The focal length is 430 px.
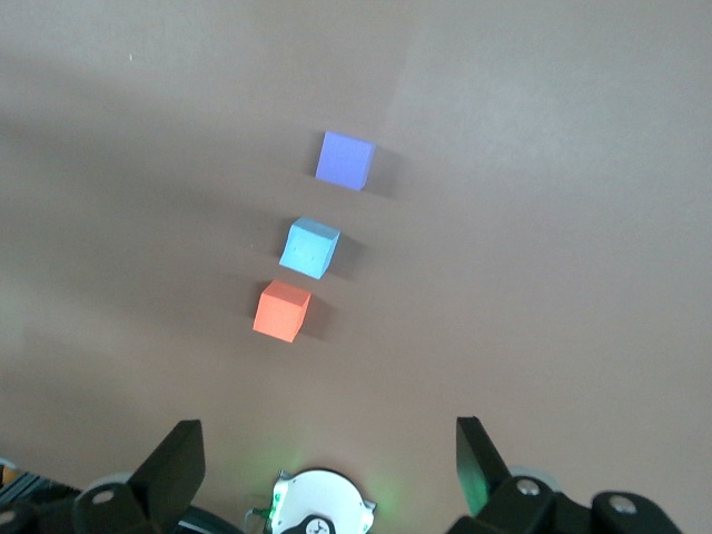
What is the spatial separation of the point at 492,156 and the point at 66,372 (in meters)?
0.827

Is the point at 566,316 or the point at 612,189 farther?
the point at 566,316

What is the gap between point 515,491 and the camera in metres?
0.103

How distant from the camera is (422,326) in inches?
26.05

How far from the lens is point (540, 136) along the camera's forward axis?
0.559 metres

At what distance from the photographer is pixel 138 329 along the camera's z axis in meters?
0.739

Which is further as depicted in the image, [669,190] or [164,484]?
[669,190]

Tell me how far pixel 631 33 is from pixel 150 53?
0.627 m

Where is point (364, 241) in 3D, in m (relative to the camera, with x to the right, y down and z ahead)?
(0.008, -0.039, 0.637)

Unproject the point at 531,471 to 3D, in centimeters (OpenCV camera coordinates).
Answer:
(28.5, 33.5, 70.7)

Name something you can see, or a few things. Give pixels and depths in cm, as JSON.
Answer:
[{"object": "blue block", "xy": [310, 246], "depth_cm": 58.8}, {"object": "purple block", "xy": [344, 161], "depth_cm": 54.7}, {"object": "orange block", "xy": [280, 309], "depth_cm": 62.3}]

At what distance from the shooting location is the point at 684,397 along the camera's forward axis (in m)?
0.633

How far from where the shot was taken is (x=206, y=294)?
2.296ft

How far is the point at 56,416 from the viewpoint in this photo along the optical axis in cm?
82.6

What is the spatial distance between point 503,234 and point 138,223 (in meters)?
0.559

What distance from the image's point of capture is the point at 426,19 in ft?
1.769

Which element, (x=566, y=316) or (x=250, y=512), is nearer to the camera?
(x=566, y=316)

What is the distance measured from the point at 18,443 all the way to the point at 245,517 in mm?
497
